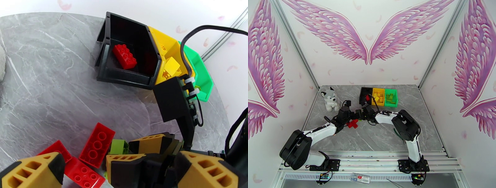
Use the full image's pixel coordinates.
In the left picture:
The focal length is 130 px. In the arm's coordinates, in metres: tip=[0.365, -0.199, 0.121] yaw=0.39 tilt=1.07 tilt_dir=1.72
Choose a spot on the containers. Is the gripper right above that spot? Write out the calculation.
Containers: pixel (124, 78)
Going straight down, the gripper lands at: (95, 162)
Error right in the picture ≈ 0.040 m
Error up in the picture ≈ 0.149 m
Picture right, in the arm's axes = (cos(yaw), sin(yaw)) = (cos(0.39), sin(0.39)) = (0.925, 0.380)
Picture up, in the arm's axes = (-sin(yaw), cos(yaw)) = (-0.380, 0.925)
Move = error right * picture right + error up * picture up = 0.040 * (0.925, 0.380) + 0.149 * (-0.380, 0.925) = (-0.020, 0.153) m
New position = tip + move = (0.365, -0.199) + (-0.020, 0.153) = (0.345, -0.046) m
Length of the move = sqrt((-0.020)^2 + 0.153^2) = 0.154 m
Lined up (within 0.02 m)? 0.154 >= 0.02, so no
